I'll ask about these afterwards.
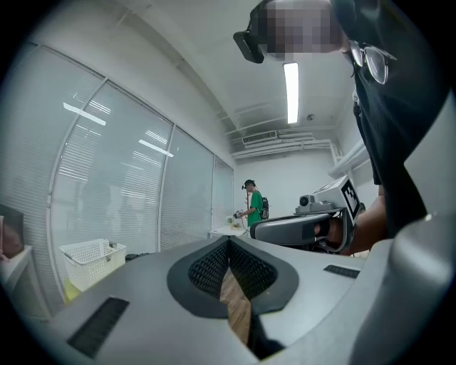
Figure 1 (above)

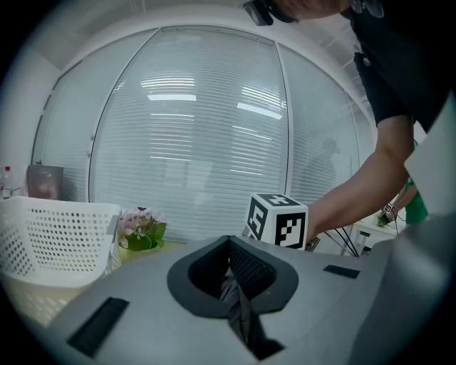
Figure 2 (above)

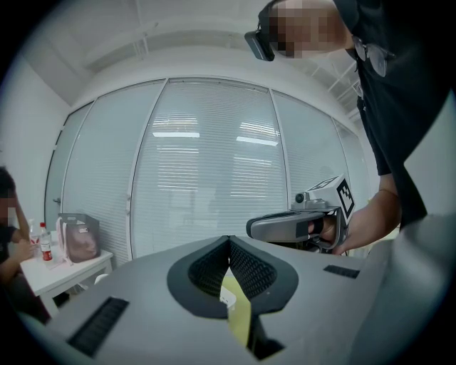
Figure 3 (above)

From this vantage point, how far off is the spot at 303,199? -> 0.17 m
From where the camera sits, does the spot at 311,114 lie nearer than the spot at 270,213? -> No
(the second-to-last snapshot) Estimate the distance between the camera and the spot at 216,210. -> 0.49 m
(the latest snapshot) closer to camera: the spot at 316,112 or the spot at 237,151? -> The spot at 237,151
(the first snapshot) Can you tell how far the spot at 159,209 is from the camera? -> 1.12 m
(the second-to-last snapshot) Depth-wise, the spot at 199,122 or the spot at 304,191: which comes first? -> The spot at 199,122
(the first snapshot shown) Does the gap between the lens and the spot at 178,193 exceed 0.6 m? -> Yes
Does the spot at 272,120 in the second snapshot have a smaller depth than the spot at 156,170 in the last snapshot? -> Yes
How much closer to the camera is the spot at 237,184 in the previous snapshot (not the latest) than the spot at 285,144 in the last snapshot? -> 0.31 m
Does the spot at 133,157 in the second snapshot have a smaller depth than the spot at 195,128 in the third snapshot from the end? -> Yes
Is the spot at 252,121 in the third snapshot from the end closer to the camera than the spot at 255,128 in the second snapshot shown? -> No
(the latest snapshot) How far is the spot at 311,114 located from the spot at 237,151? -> 1.16 m
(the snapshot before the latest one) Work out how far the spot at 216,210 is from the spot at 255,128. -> 0.45 m
